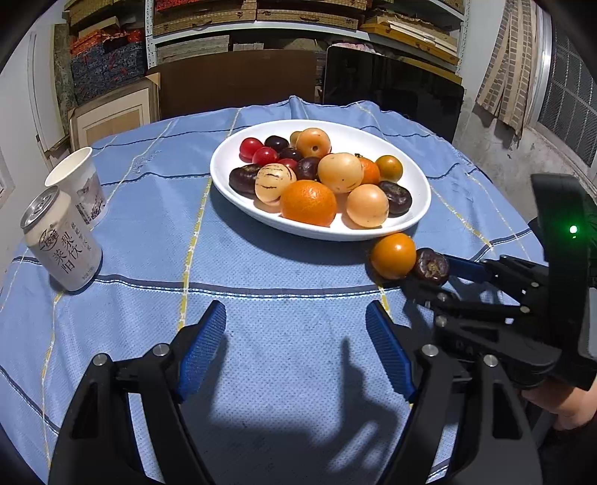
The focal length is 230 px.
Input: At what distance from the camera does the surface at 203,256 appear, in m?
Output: ~0.186 m
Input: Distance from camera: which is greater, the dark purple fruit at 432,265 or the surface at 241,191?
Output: the surface at 241,191
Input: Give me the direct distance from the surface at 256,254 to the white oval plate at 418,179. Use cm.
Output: ~21.4 cm
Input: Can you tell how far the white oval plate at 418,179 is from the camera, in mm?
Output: ~249 mm
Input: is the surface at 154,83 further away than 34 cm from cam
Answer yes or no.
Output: yes
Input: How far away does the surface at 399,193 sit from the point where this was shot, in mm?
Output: ~219 mm
